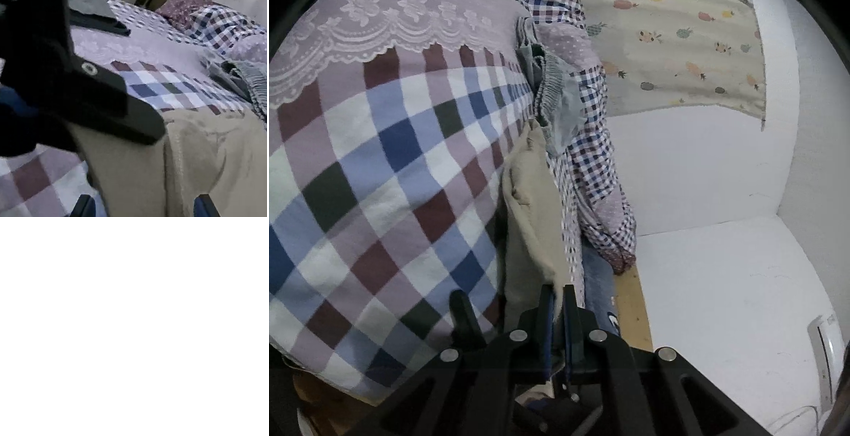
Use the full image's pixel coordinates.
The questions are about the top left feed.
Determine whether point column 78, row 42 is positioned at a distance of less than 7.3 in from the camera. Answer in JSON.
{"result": false}

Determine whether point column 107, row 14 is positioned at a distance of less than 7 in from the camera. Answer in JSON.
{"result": false}

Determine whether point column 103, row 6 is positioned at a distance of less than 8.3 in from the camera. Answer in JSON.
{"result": false}

